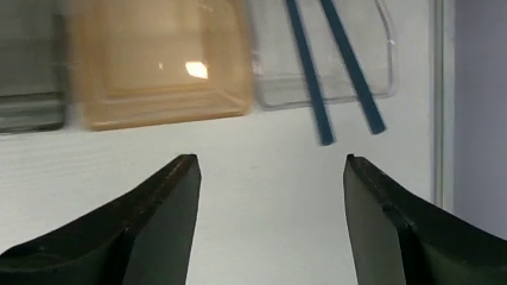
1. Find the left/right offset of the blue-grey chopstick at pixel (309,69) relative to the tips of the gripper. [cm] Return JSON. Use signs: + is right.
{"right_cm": 2.5}
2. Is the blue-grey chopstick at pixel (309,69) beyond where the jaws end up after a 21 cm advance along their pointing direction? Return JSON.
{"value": false}
